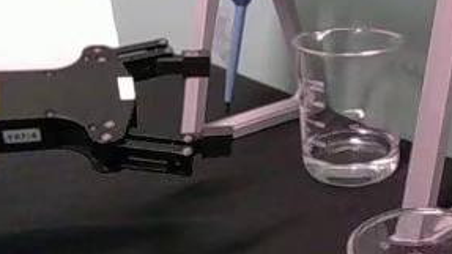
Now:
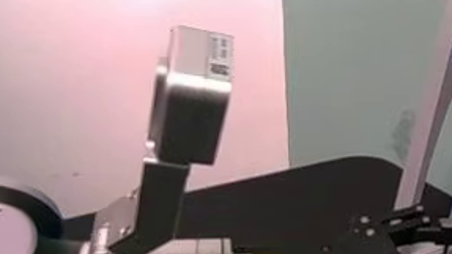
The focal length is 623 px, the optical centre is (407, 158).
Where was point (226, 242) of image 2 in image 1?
out of view
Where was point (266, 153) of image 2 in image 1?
hidden
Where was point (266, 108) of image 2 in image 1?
[94, 28]
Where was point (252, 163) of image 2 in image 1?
hidden
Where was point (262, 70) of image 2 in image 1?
out of view
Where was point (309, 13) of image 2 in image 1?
out of view
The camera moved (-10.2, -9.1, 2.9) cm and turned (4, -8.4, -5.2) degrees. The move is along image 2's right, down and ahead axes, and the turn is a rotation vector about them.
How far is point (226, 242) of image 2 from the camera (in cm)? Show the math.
In image 1: out of view, so can't triangulate
Depth ≈ 33.3 cm
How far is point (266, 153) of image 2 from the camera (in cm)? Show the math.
In image 1: hidden, so can't triangulate
Depth ≈ 109.4 cm
